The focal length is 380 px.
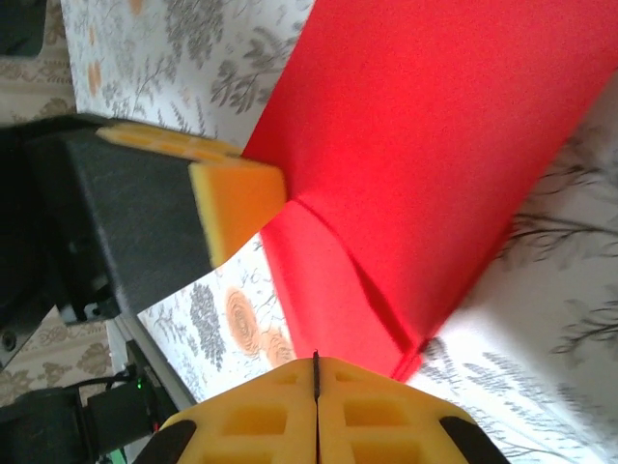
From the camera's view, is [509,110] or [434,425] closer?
[434,425]

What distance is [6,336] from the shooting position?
10.9cm

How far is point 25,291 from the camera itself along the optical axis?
11.9cm

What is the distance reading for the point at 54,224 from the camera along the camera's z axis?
116mm

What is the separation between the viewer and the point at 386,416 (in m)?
0.072

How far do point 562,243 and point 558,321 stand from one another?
0.71 inches

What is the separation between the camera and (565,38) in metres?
0.074

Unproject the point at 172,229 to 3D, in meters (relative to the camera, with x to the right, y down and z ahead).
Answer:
(-0.043, -0.001, 0.116)

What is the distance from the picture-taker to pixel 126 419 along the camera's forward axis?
393 mm

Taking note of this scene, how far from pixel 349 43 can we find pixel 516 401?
0.111 m

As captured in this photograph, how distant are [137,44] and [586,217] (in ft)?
1.038

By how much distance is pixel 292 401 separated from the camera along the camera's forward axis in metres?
0.069

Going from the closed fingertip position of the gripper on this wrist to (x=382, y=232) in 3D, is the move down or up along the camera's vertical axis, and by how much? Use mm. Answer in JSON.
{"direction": "up", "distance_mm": 35}

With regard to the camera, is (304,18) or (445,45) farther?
(304,18)

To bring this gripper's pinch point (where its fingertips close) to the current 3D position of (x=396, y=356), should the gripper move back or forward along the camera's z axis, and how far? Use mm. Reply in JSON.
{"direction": "forward", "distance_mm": 23}

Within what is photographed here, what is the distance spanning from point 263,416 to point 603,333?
0.236 feet

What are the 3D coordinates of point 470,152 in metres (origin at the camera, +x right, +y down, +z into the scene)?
(0.039, -0.019, 0.092)

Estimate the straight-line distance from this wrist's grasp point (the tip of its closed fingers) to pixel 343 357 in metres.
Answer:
0.044

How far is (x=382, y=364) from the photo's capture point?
121 millimetres

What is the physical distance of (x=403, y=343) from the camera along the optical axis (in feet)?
0.375

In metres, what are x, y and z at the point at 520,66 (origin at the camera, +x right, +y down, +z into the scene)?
(0.045, -0.036, 0.081)

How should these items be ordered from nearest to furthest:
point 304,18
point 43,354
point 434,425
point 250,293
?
1. point 434,425
2. point 304,18
3. point 250,293
4. point 43,354

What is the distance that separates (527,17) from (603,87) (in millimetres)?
22

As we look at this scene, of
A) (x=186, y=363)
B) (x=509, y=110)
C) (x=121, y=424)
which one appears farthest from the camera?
(x=121, y=424)

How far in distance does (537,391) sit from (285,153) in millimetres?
105

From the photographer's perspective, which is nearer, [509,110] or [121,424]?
[509,110]

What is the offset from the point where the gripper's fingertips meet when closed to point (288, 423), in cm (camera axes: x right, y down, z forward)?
(-0.5, -0.3, -3.0)
